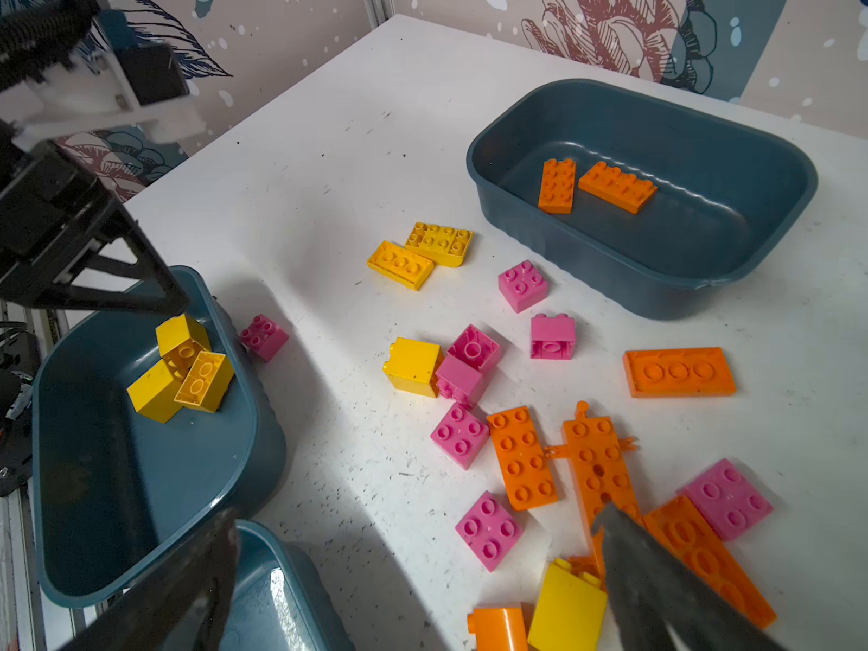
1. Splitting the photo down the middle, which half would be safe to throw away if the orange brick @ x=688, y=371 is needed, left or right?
left
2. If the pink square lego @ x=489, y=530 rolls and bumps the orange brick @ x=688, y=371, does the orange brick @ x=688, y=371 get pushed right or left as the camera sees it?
right
